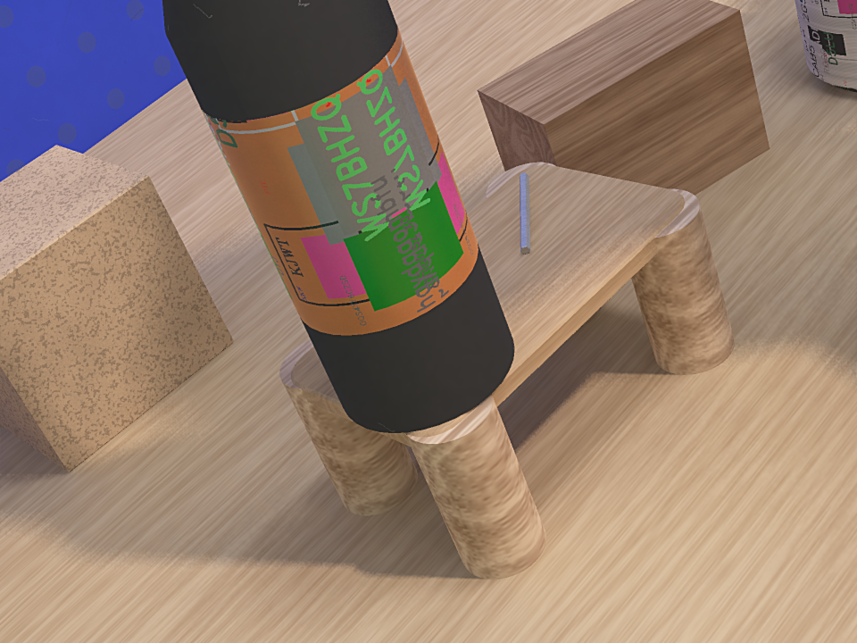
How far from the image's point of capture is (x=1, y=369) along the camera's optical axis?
22.01 inches

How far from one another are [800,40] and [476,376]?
0.34 meters

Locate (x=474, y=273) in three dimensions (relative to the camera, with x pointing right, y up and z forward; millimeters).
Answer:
(14, 14, 422)

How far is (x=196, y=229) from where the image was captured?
0.73 meters

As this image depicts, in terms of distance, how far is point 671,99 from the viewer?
1.893ft

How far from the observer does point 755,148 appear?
0.61m

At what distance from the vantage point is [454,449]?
0.43 meters

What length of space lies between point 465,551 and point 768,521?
0.10 metres

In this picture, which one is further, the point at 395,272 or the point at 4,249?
the point at 4,249

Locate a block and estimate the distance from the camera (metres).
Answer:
[636,98], 0.569 metres

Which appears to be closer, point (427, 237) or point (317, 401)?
point (427, 237)

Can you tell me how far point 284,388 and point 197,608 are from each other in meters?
0.12

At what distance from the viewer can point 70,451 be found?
0.59 m

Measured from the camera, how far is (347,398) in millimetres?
439

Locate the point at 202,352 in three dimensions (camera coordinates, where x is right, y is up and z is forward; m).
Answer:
(-0.100, -0.014, 0.619)

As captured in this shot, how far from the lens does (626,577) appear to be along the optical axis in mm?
444

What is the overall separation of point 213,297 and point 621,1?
292mm

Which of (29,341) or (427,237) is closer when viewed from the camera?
(427,237)
